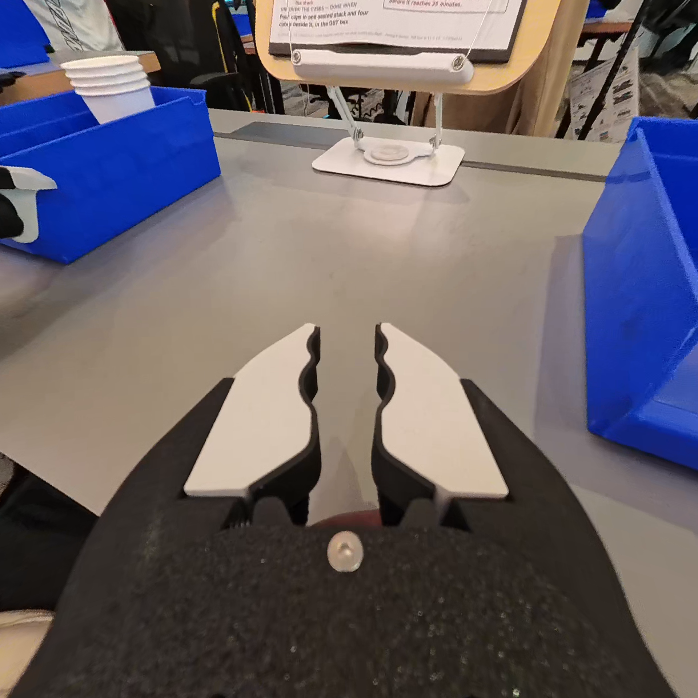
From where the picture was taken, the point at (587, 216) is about 0.36 m away.
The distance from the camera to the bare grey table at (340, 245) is 0.33 m.
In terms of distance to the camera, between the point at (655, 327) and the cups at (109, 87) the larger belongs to the cups at (109, 87).
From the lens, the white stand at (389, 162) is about 0.46 m away.
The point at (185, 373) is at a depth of 0.23 m.
